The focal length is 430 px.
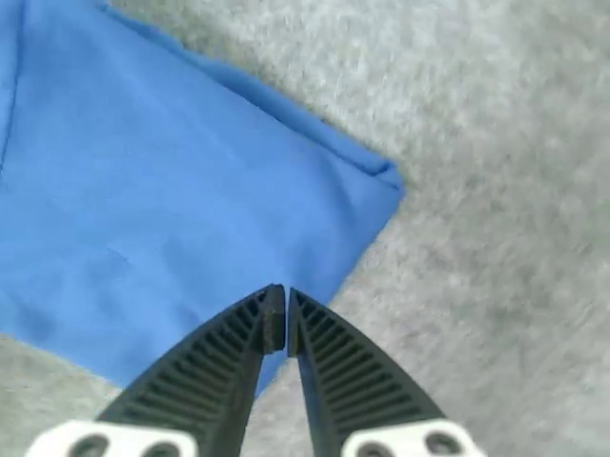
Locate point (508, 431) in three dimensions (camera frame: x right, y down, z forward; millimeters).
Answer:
(111, 117, 248)

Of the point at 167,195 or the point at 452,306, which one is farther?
the point at 452,306

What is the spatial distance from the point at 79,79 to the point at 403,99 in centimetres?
14.1

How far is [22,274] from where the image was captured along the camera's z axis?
0.21 meters

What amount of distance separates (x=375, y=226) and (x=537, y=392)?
138 mm

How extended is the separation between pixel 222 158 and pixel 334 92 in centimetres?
5.8

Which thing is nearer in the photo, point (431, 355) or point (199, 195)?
point (199, 195)

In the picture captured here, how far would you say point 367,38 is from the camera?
0.610ft

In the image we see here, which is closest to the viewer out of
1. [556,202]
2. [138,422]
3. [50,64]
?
[138,422]

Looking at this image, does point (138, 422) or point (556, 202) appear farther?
point (556, 202)

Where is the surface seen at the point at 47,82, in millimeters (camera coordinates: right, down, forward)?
(-114, -63, 184)

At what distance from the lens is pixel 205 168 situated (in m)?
0.20

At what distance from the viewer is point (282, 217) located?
20.1 cm

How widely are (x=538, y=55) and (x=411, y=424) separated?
0.18m

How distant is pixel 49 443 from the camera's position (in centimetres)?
6.8

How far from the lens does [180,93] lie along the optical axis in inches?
7.40

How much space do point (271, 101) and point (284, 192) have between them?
41mm

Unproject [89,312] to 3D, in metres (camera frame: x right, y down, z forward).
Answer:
(-0.112, 0.042, 0.215)

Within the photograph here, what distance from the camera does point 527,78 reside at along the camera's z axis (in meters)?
0.20

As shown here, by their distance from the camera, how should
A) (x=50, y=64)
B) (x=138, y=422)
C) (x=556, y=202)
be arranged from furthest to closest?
1. (x=556, y=202)
2. (x=50, y=64)
3. (x=138, y=422)

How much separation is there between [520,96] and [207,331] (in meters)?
0.17

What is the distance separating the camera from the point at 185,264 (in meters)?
0.21

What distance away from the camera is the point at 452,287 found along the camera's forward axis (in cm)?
22.1
